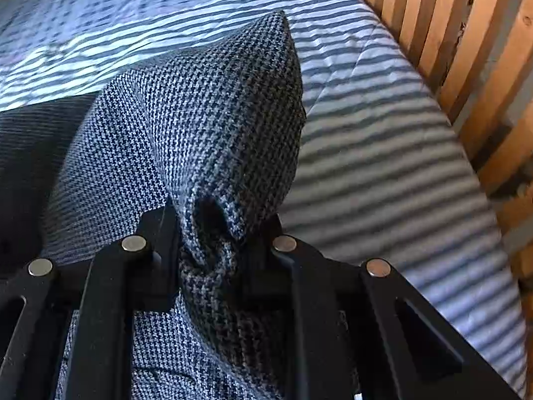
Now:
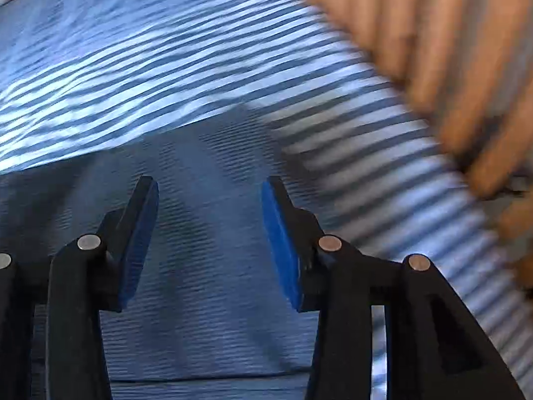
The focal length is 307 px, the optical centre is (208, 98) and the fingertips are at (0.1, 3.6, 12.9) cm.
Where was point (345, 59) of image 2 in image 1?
[390, 53]
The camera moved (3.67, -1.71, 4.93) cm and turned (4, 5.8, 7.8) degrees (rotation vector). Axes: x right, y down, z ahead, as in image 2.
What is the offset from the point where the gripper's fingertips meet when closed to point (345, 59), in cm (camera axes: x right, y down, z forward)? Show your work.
Same point in image 1: (390, 53)
Lens distortion: too large to triangulate
Depth by eye: about 31.5 cm
Right of the camera: about 15.3 cm
Down from the camera: about -4.4 cm
Offset = (right, down, depth) - fingertips = (15.3, -4.4, 31.5) - (0.1, 3.6, 12.9) = (15.2, -8.0, 18.6) cm
Between the fingers? no
